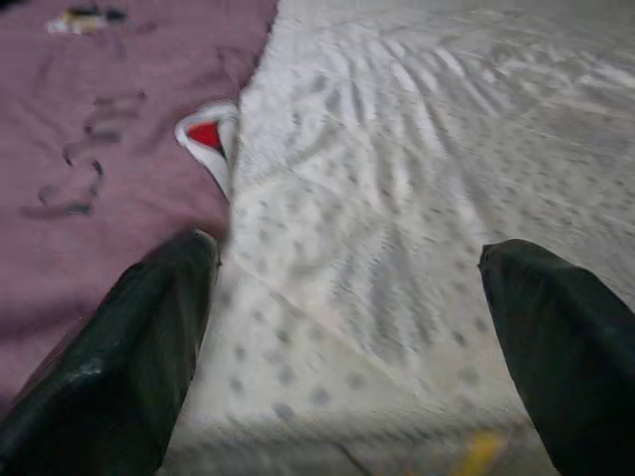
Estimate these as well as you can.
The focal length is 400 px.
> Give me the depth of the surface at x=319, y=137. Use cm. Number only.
37.4
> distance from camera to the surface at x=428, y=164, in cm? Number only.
34.2
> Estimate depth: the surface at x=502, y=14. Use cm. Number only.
78.3
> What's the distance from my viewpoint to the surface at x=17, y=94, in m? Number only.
0.371
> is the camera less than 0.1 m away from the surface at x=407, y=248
No.
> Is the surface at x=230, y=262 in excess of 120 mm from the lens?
Yes.
